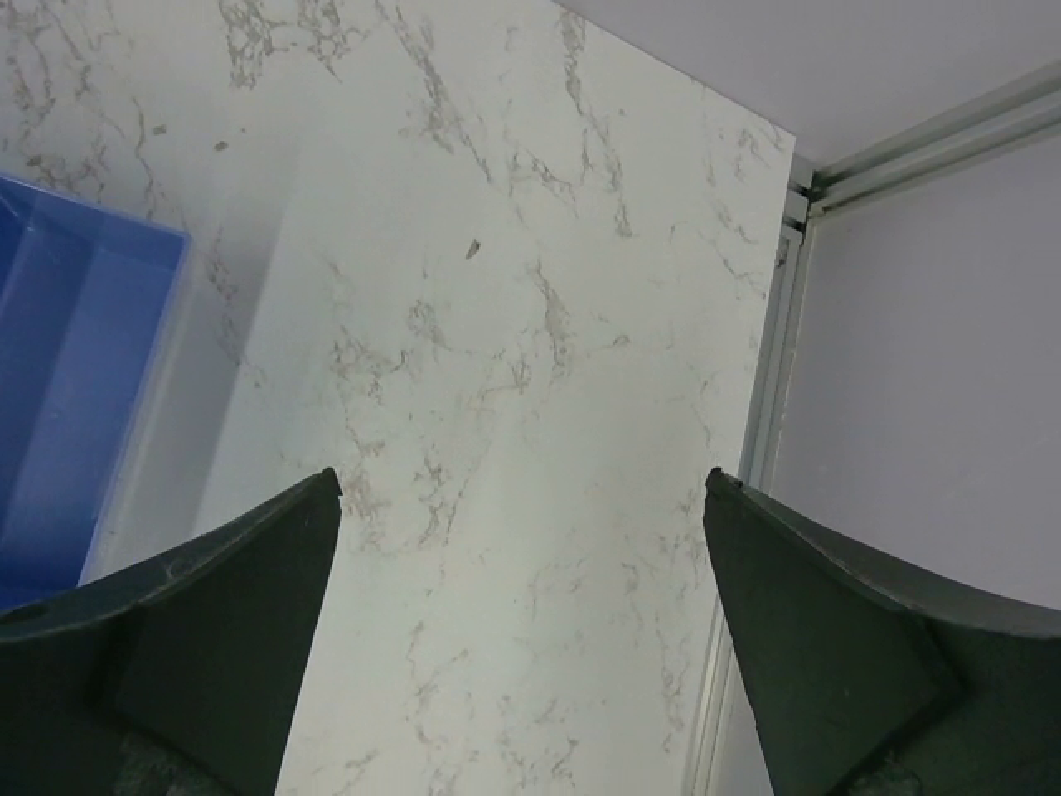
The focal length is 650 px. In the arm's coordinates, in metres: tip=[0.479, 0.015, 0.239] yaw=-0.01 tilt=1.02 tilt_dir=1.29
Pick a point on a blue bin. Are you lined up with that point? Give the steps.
Blue bin: at (90, 274)
Going straight down, the gripper lands at: (357, 475)
Offset right in the image ~ -0.127 m
Offset up in the image ~ 0.096 m
Image right, in the arm's axes = (cos(yaw), sin(yaw)) = (cos(-0.01), sin(-0.01)) = (1.000, -0.010)
Image up, in the arm's axes = (-sin(yaw), cos(yaw)) = (0.010, 1.000)
Move = offset right * image right + offset up * image up = -0.127 * (1.000, -0.010) + 0.096 * (0.010, 1.000) = (-0.126, 0.097) m
Target = tip + move = (0.479, 0.015) + (-0.126, 0.097) = (0.353, 0.112) m
Distance to move = sqrt((-0.126)**2 + 0.097**2) = 0.159 m
Lined up (within 0.02 m)? 0.159 >= 0.02, so no
